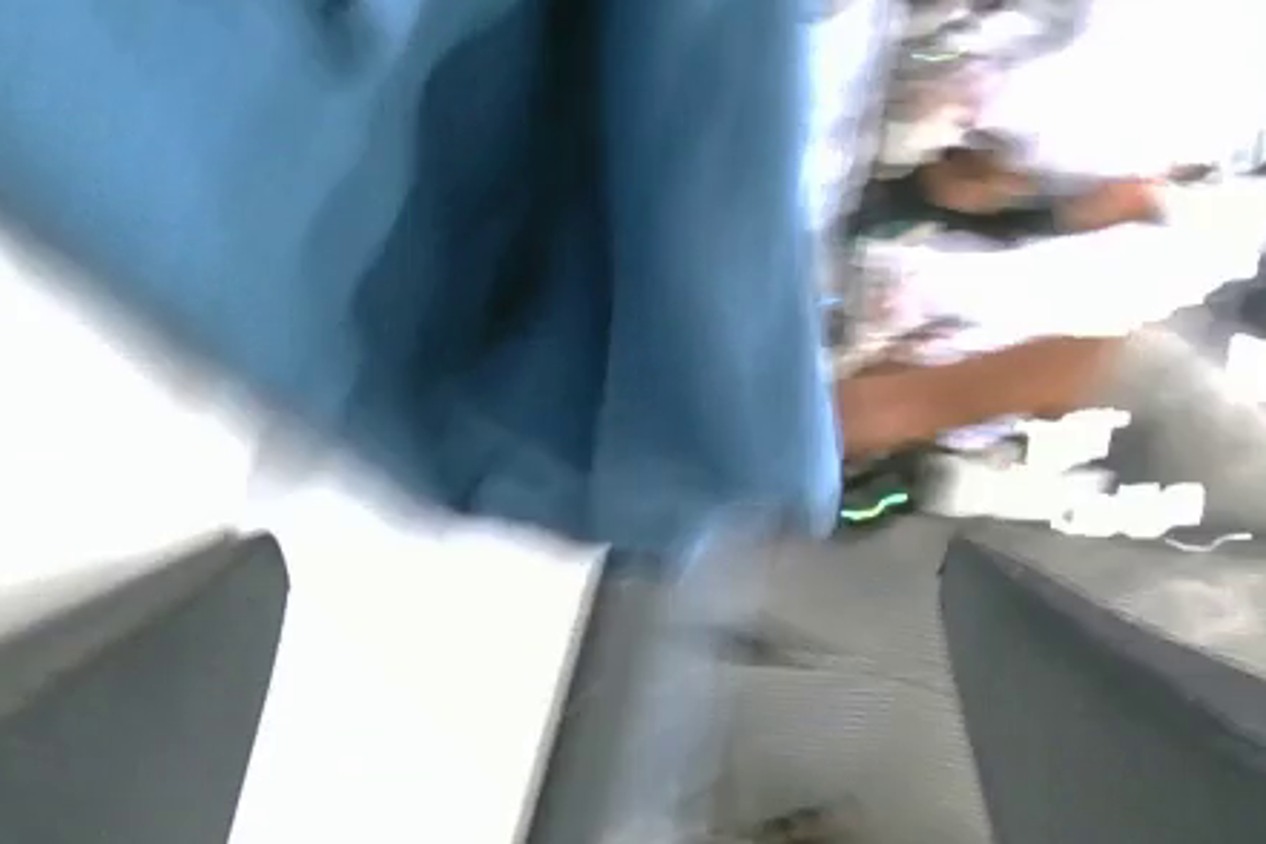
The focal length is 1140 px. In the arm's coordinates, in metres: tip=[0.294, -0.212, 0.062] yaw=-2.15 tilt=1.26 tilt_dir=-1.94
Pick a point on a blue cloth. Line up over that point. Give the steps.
Blue cloth: at (541, 334)
Spot straight below the gripper: (274, 491)
Error right in the picture ≈ 0.045 m
Error up in the picture ≈ 0.003 m
Picture right, in the arm's axes = (cos(yaw), sin(yaw)) = (cos(-2.15), sin(-2.15)) = (-0.547, -0.837)
Picture up, in the arm's axes = (-sin(yaw), cos(yaw)) = (0.837, -0.547)
Move = error right * picture right + error up * picture up = 0.045 * (-0.547, -0.837) + 0.003 * (0.837, -0.547) = (-0.022, -0.039) m
Target = tip + move = (0.294, -0.212) + (-0.022, -0.039) = (0.272, -0.251) m
Length of the move = sqrt((-0.022)^2 + (-0.039)^2) = 0.045 m
Lined up before moving (within 0.02 m)? 0.045 >= 0.02, so no
